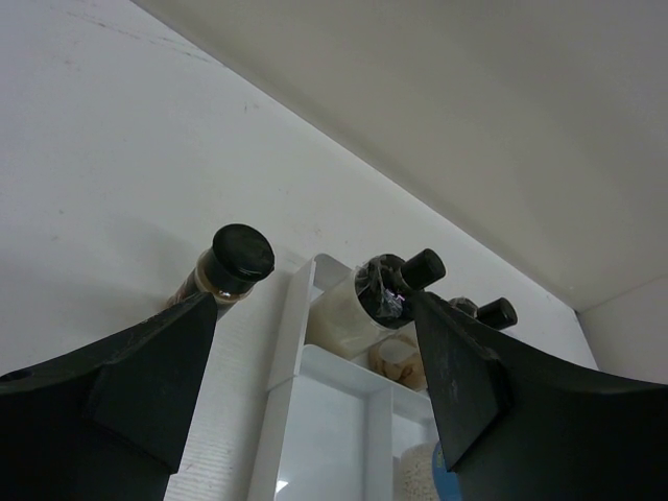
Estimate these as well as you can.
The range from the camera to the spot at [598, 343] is 873 millimetres.
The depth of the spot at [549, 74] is 551 millimetres.
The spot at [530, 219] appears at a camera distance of 740 millimetres.
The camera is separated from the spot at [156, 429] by 101 millimetres.
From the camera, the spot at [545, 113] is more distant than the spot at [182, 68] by 101 millimetres.
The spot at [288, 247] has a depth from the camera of 431 millimetres.
